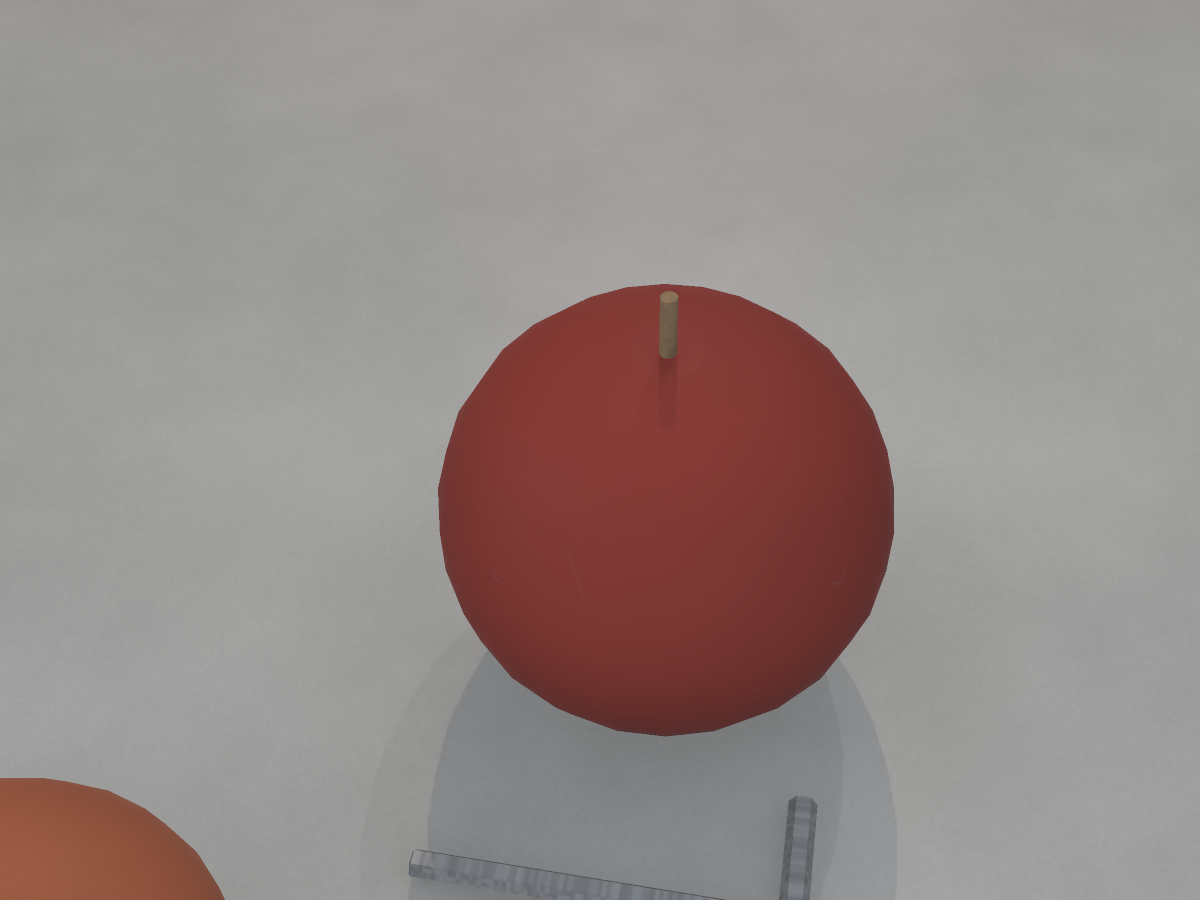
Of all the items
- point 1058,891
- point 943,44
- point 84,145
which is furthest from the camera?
point 943,44

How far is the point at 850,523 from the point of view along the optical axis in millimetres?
193

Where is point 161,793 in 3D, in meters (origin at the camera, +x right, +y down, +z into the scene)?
(-0.071, 0.055, 0.221)

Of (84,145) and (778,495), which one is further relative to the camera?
(84,145)

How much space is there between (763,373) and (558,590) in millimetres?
42

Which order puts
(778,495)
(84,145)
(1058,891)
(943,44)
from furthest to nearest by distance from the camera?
1. (943,44)
2. (84,145)
3. (1058,891)
4. (778,495)

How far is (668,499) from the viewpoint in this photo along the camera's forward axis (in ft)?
0.600

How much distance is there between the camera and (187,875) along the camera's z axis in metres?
0.168

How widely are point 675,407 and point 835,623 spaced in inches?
1.54

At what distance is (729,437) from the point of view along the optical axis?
0.611ft

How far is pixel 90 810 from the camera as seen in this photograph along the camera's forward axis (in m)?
0.166

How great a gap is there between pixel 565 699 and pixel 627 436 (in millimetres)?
43

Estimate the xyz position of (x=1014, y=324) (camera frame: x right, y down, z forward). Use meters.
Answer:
(0.089, -0.027, 0.296)

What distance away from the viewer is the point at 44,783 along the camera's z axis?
0.559 feet

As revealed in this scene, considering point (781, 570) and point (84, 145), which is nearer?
point (781, 570)

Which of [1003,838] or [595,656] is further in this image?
[1003,838]

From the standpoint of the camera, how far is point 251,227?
1.069ft

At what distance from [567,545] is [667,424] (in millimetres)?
21

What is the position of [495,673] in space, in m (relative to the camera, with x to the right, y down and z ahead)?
(-0.018, 0.038, 0.236)

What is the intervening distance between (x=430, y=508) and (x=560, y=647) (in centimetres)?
7.7

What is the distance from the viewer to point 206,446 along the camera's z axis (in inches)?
10.84

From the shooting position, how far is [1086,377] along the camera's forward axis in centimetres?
28.4

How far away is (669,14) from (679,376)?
0.759ft
